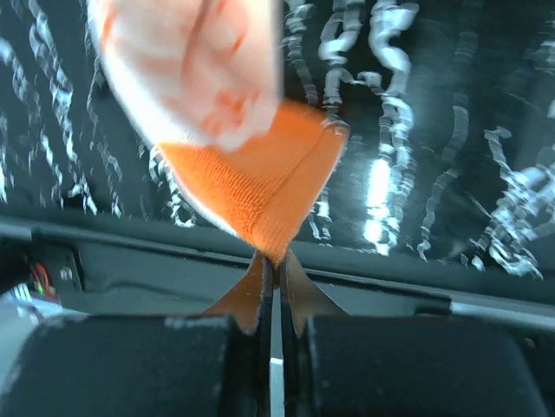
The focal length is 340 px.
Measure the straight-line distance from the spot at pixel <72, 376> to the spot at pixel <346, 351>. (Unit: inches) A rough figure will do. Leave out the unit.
1
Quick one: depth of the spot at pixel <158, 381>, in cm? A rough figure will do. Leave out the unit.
3
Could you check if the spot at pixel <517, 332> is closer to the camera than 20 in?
Yes
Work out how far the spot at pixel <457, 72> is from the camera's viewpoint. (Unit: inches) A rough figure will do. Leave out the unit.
10
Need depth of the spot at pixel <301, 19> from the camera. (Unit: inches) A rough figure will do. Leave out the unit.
11
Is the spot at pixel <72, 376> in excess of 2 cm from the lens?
Yes
